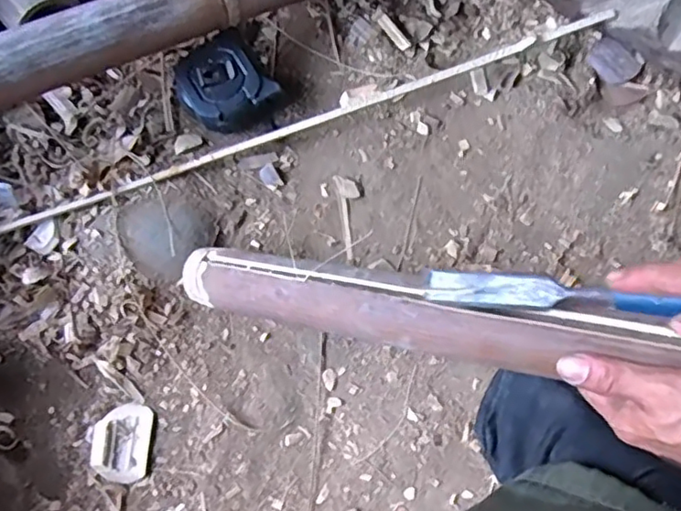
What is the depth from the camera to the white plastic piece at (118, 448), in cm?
54.2
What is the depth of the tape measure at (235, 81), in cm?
58.7
